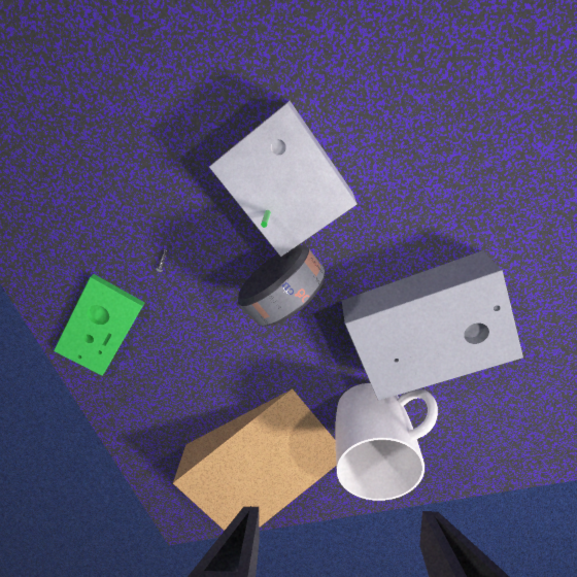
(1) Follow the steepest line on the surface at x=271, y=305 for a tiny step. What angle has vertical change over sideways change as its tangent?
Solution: 7°
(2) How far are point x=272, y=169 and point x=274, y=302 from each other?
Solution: 11.4 cm
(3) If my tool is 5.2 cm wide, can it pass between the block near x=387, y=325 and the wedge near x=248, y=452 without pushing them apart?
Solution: yes
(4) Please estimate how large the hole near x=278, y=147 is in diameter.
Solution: 1.3 cm
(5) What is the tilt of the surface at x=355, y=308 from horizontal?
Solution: 90°
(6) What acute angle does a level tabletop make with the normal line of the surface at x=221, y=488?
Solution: 70°
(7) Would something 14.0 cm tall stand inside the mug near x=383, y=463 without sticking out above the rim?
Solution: no
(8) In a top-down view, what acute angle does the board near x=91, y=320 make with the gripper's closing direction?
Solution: 57°
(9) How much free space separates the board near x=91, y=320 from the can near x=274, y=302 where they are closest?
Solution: 12.0 cm
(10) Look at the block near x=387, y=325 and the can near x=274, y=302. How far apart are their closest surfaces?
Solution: 5.0 cm
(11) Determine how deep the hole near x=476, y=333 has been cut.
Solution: 1.2 cm
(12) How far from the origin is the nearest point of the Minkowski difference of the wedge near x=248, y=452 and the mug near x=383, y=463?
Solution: 2.3 cm
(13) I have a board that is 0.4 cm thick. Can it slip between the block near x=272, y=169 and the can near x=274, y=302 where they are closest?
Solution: yes
